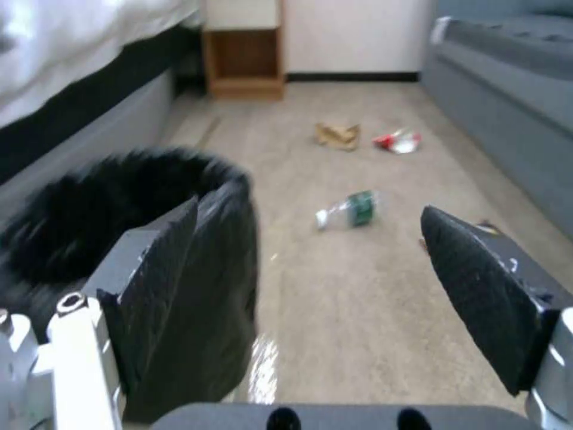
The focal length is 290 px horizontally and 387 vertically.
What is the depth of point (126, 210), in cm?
43.9
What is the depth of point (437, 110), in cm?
144.4
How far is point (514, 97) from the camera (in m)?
0.885
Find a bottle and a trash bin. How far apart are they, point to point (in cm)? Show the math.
Bottle: pixel (357, 209), depth ≈ 75.4 cm
Trash bin: pixel (191, 357), depth ≈ 30.5 cm
Difference in the image plane ≈ 30.8 cm
Depth difference = 75.4 − 30.5 = 44.9 cm
Distance = √(difference in the image plane² + depth difference²) = √(30.8² + 44.9²) = 54.4 cm
